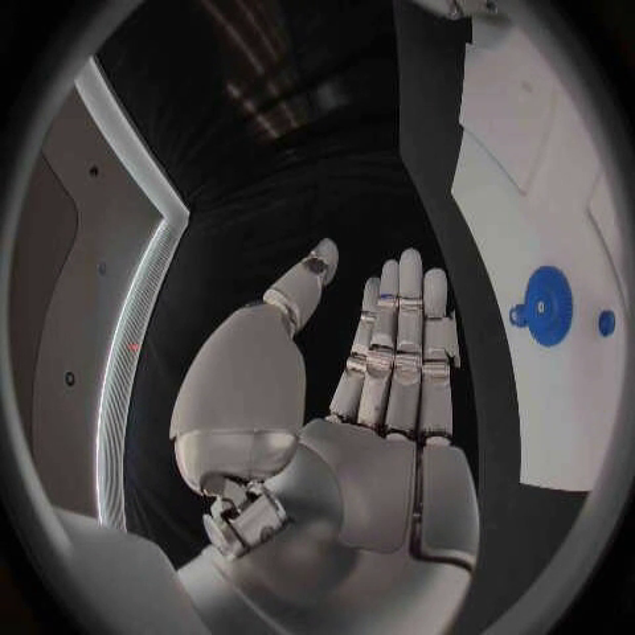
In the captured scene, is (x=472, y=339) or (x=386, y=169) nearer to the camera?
(x=472, y=339)

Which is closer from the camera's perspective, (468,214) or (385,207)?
(468,214)

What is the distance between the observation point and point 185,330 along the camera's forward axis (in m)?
0.856

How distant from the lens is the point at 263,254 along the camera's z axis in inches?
33.34

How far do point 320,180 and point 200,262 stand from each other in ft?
2.870

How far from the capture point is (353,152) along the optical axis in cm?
93.9

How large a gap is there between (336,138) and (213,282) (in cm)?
104.1

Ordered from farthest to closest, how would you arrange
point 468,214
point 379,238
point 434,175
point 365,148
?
1. point 365,148
2. point 379,238
3. point 434,175
4. point 468,214

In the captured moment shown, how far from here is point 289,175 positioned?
1036mm

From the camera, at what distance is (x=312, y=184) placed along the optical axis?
92.6 cm

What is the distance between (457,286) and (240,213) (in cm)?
122.1

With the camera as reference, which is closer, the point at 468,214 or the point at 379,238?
the point at 468,214

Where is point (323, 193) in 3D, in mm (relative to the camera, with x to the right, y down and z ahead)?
(20, -528, 870)

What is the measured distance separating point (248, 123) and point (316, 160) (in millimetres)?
505

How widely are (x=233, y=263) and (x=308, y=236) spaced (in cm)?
43.8

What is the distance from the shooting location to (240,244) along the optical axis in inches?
37.03

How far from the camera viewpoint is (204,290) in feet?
2.978

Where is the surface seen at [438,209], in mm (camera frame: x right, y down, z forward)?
(287, -209, 348)

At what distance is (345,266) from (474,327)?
49.4 centimetres

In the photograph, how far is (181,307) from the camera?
0.932 m

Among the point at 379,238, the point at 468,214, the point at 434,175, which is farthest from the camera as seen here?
the point at 379,238

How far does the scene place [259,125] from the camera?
86.3cm

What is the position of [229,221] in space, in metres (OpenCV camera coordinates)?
(-0.616, -0.526, 1.070)
